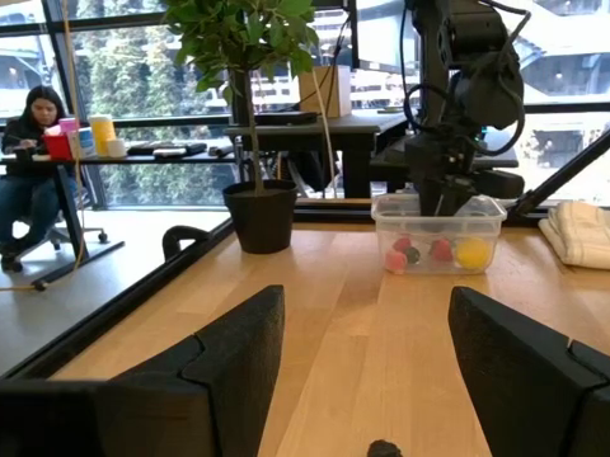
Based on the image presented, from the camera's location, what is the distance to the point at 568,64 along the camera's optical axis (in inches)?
98.59

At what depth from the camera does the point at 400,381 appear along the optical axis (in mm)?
350

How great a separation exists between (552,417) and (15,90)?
163.75 inches

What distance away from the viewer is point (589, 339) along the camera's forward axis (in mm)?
380

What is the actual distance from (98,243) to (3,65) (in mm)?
1723

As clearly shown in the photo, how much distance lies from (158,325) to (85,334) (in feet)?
0.233

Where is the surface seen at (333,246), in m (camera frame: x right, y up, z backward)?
(0.047, -0.030, -0.665)

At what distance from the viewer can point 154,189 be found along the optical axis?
11.311ft

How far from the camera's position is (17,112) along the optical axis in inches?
133.80

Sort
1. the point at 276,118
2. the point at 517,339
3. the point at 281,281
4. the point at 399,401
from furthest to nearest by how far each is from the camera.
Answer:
the point at 276,118, the point at 281,281, the point at 399,401, the point at 517,339

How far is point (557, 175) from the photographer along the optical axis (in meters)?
0.665

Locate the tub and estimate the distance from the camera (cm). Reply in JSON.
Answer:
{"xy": [439, 235], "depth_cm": 51.5}

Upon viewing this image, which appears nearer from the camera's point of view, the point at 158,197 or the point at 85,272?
the point at 85,272

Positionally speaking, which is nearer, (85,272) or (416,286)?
(416,286)

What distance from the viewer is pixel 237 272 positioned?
59.4cm

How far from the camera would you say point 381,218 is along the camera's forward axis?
51.9 centimetres

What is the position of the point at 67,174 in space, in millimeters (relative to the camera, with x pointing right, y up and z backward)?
(-1288, 294, -2324)

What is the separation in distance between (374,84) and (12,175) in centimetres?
201.6
